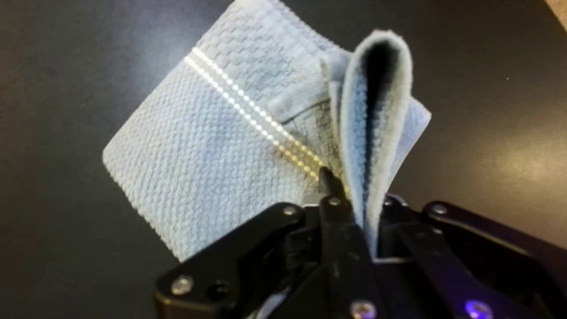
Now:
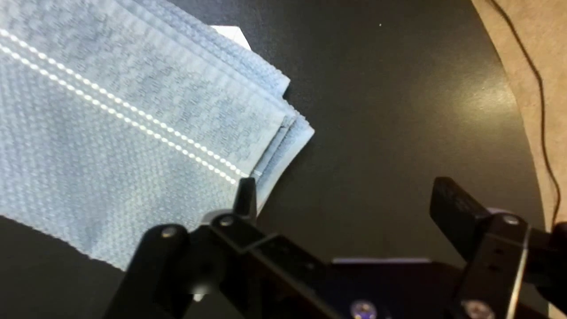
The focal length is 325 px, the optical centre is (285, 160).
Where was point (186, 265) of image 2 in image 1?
on the gripper
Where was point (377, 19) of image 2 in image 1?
[505, 76]
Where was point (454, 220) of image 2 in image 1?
on the gripper
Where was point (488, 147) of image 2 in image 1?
out of view
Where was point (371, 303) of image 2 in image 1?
on the gripper
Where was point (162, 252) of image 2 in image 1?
on the gripper
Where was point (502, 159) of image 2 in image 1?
out of view
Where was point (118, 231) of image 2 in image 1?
hidden
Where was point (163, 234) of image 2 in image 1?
on the gripper
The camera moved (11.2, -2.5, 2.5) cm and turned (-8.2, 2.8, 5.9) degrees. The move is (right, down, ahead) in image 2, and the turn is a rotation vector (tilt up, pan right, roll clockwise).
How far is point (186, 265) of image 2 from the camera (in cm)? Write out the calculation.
Match in image 1: it moves with the camera, so can't triangulate
Depth ≈ 10.8 cm
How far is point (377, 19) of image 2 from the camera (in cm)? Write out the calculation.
Match in image 1: (505, 76)
Lens distortion: small
With the camera's turn undone = (505, 76) rotated by (8.2, -2.8, -5.9) degrees = (481, 5)
Disparity in x = 481 - 377 = 104 px
Pixels from centre = 481 - 285 = 196 px
Depth = (focal length × move right - pixels from centre × move ahead) / disparity = (325 × 11.2 - 196 × 2.5) / 104 = (3640 - 490) / 104 = 3150 / 104 = 30.3 cm
